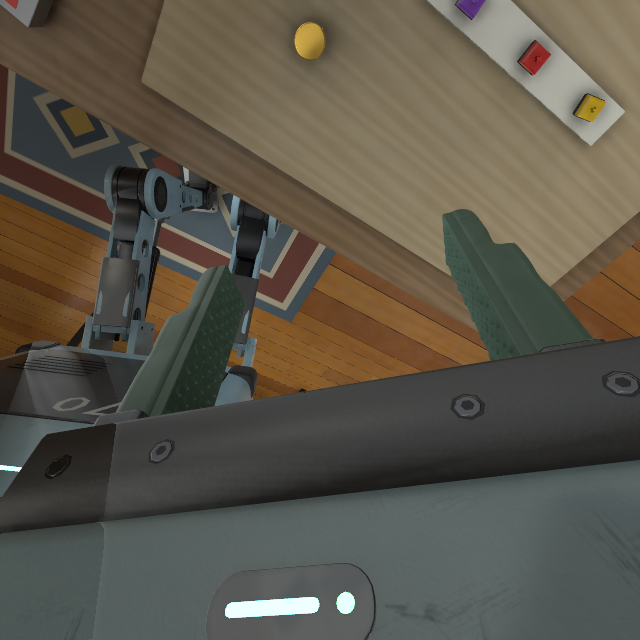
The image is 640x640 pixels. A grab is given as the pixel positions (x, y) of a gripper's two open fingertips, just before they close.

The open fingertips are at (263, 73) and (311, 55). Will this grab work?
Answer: No

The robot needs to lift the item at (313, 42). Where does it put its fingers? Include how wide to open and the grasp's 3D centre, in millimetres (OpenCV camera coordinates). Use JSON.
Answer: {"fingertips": [[289, 11], [330, 67]], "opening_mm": 43, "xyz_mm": [-7, -201, 284]}

